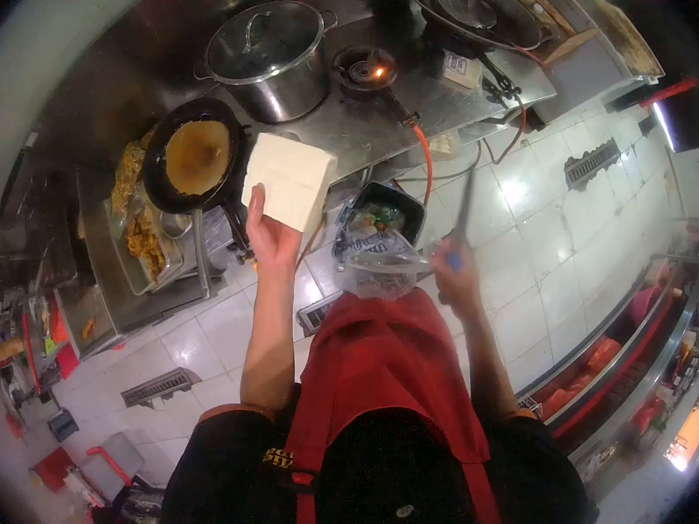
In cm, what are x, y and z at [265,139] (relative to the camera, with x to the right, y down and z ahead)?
(-11.9, -17.7, 34.5)

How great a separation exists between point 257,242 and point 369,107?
0.60 m

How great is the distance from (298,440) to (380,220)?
3.039ft

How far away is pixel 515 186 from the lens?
1400 mm

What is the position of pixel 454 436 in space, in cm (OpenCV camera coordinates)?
(10.7, 17.5, 21.6)

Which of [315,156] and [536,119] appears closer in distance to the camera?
[315,156]

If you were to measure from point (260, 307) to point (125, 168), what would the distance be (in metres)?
0.74

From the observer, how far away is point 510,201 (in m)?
1.40

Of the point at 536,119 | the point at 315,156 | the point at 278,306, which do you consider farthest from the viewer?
the point at 536,119

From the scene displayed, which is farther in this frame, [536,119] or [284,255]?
[536,119]

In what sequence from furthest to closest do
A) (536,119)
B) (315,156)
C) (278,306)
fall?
(536,119), (278,306), (315,156)

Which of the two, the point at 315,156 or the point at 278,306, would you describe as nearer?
the point at 315,156

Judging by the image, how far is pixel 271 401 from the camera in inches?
13.70

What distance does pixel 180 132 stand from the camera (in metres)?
0.59

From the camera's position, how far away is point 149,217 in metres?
0.73

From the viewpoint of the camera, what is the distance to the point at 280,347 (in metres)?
0.38

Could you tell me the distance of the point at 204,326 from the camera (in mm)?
1427

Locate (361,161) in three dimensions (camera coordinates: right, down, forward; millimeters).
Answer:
(36, -295, 754)

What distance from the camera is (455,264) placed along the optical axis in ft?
1.27

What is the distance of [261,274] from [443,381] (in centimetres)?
29.9

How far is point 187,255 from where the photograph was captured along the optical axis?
30.69 inches

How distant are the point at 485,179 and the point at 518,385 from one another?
1.37m

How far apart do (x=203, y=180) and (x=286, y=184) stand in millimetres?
404
